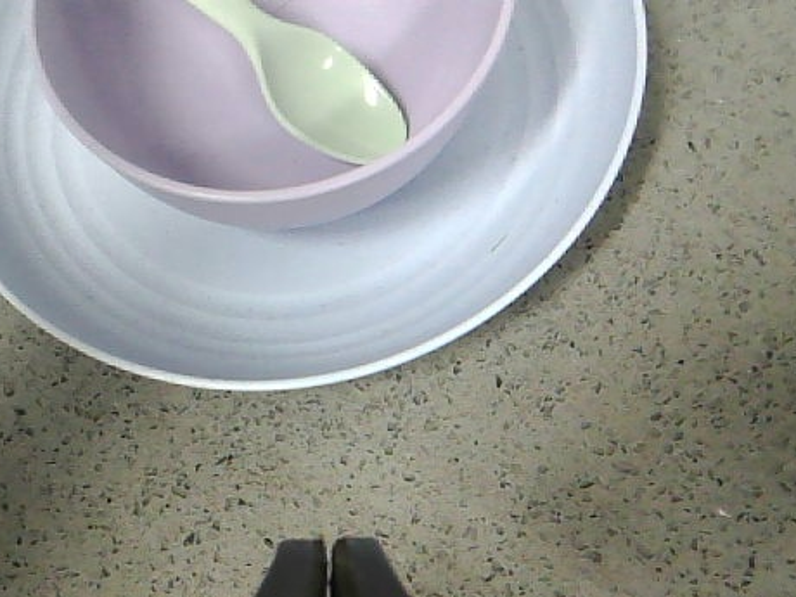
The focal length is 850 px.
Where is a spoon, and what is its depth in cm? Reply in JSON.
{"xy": [322, 94], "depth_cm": 27.7}
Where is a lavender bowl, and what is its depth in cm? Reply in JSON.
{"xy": [153, 85], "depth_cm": 26.7}
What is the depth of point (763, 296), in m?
0.249
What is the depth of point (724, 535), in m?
0.229
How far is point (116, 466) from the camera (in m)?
0.256
